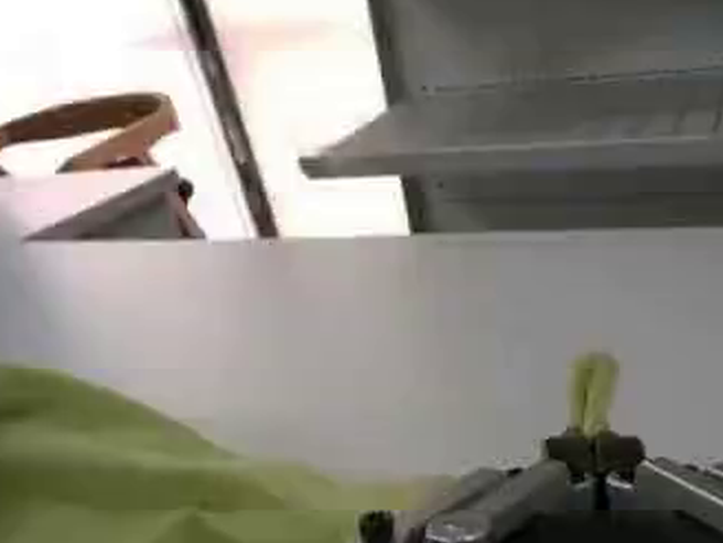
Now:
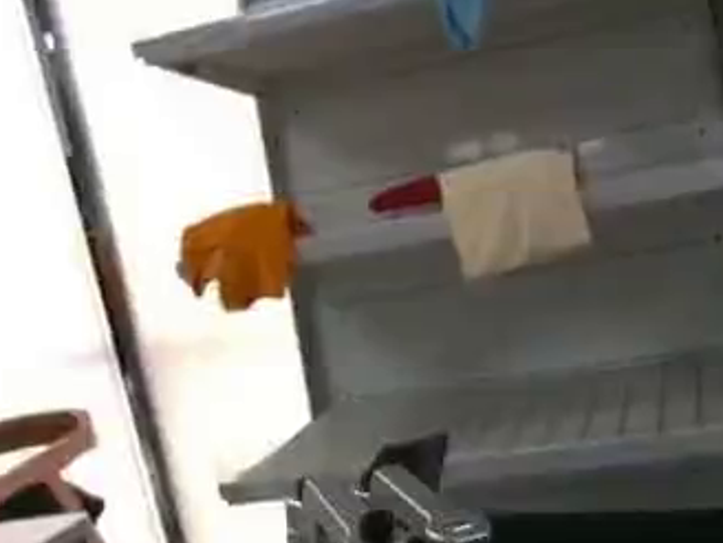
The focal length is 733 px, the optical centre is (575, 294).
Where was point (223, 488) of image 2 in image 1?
[302, 163]
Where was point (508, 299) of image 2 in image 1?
out of view
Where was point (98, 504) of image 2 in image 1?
[187, 185]
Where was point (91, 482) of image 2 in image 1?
[179, 166]
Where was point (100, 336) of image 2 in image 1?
[171, 18]
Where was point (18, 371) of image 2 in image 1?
[96, 50]
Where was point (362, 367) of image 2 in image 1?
[440, 57]
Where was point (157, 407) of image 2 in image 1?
[234, 95]
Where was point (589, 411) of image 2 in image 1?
[681, 111]
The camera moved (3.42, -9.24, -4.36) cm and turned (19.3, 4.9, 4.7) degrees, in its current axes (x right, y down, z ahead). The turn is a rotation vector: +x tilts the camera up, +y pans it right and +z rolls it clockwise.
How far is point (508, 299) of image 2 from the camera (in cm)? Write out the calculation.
In image 1: out of view, so can't triangulate
Depth ~ 143.8 cm
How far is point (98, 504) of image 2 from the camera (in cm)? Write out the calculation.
In image 1: (187, 185)
Lens distortion: small
With the camera's turn undone = (187, 185) rotated by (-19.3, -4.9, -4.7) degrees = (98, 473)
Disparity in y = 473 - 504 = -31 px
Pixels from centre = 473 - 294 = 179 px
Depth = (focal length * move down - pixels from centre * move ahead) / disparity = (733 * (-9.24) - 179 * (-4.36)) / (-31) = (-6772.92 - (-780.44)) / (-31) = -5992.48 / (-31) = 193.3 cm
